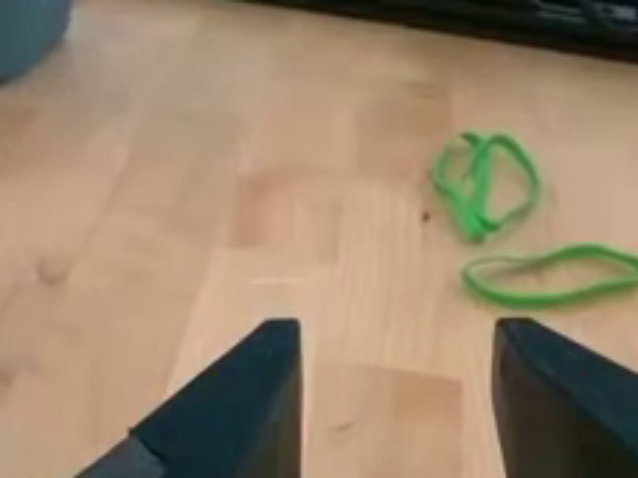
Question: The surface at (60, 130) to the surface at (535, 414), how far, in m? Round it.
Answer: 0.34 m

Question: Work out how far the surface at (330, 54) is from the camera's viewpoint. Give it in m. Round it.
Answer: 0.49 m

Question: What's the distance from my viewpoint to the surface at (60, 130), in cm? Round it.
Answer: 40 cm

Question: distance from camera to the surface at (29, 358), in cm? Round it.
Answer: 29 cm

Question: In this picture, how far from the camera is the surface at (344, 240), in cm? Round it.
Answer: 36 cm

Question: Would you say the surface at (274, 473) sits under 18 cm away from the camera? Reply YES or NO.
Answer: YES

